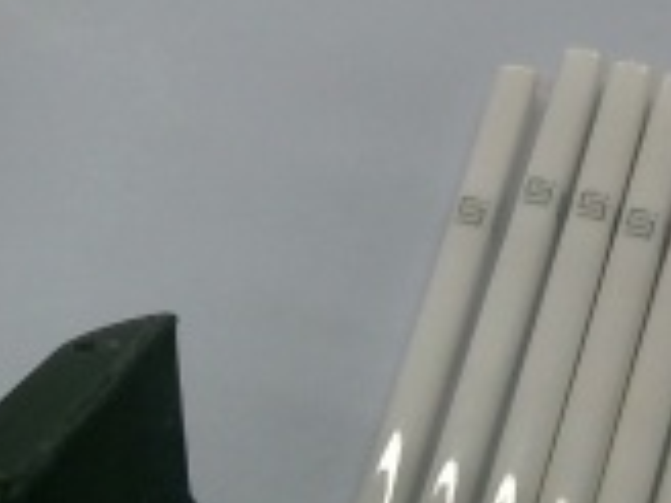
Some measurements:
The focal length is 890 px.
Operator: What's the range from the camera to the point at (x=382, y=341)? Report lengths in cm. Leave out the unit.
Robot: 13.7
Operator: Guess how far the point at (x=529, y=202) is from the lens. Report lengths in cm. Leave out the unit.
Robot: 13.9
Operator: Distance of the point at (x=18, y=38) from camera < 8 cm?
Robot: no
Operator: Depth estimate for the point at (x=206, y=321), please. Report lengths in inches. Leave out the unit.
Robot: 5.7
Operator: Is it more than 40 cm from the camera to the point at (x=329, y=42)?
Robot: no
